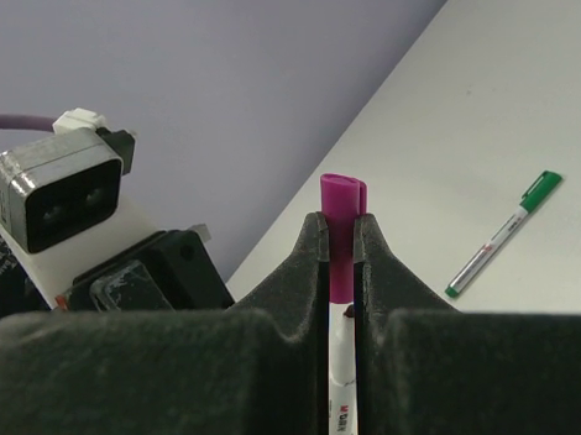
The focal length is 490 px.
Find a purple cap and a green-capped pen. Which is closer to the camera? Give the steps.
Purple cap: pixel (343, 193), depth ≈ 13.9 cm
Green-capped pen: pixel (549, 181), depth ≈ 41.5 cm
Compare the depths: 13.9 < 41.5
Closer to the camera: purple cap
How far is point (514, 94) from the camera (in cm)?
53.7
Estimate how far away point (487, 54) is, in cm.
63.0
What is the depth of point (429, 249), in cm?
48.3
